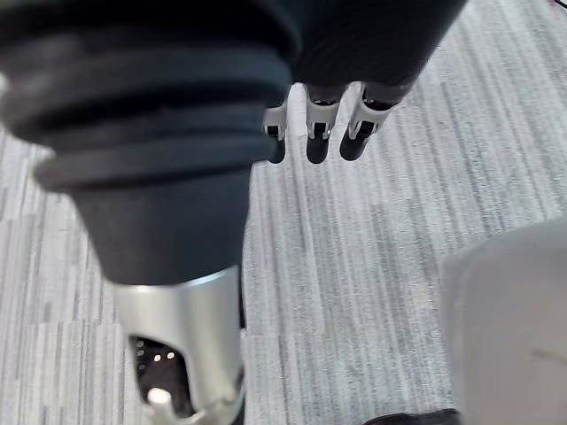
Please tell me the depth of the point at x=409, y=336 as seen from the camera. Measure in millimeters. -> Roughly 513 mm
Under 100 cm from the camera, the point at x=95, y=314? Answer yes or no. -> Yes
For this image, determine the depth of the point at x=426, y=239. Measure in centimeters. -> Roughly 54.3 cm
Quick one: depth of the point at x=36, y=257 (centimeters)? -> Roughly 89.7 cm
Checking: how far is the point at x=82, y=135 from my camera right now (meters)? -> Roughly 0.041 m
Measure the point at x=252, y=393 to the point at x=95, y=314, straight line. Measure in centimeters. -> Roughly 50.6 cm
